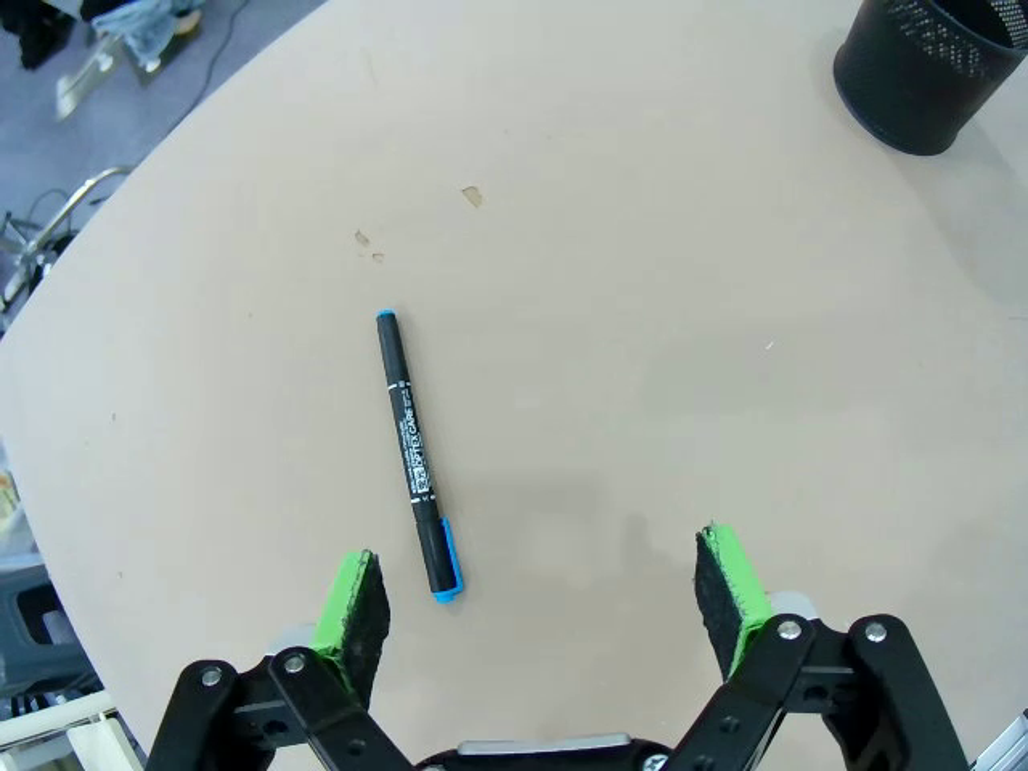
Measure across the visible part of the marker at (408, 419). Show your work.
Physical span ~ 13.3 cm
Edges: (383, 310), (450, 601)
Span in pixels = sqrt((450 - 383)**2 + (601 - 310)**2) = 299 px
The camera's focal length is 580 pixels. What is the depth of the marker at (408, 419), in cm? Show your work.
Distance from the camera = focal length * physical span / span in pixels = 580 * 13.3 / 299 = 25.8 cm
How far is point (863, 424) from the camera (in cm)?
22.6
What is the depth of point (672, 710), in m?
0.227
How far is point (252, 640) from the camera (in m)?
0.263
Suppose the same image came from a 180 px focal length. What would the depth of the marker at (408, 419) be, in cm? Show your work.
Distance from the camera = focal length * physical span / span in pixels = 180 * 13.3 / 299 = 8.0 cm
